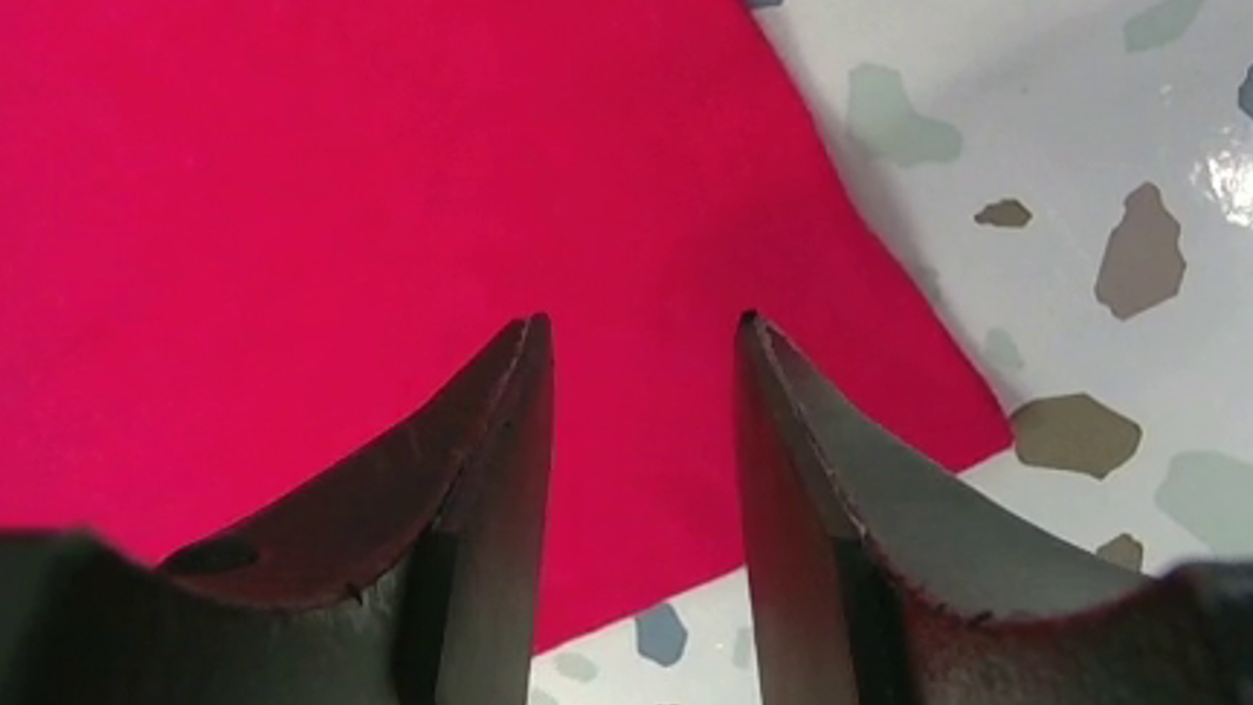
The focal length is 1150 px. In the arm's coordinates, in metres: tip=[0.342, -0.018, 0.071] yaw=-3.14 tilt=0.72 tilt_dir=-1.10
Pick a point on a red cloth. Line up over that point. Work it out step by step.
Red cloth: pixel (216, 10)
Spot straight below the gripper: (764, 233)
Error right in the image ≈ -0.114 m
Error up in the image ≈ 0.036 m
Image right, in the arm's axes = (cos(yaw), sin(yaw)) = (cos(-3.14), sin(-3.14)) = (-1.000, -0.002)
Image up, in the arm's axes = (-sin(yaw), cos(yaw)) = (0.002, -1.000)
Move = error right × image right + error up × image up = -0.114 × (-1.000, -0.002) + 0.036 × (0.002, -1.000) = (0.114, -0.036) m
New position = tip + move = (0.342, -0.018) + (0.114, -0.036) = (0.456, -0.054) m
Distance to move = √(0.114² + (-0.036)²) = 0.120 m
Lined up before the move (within 0.02 m)? 0.120 ≥ 0.02, so no
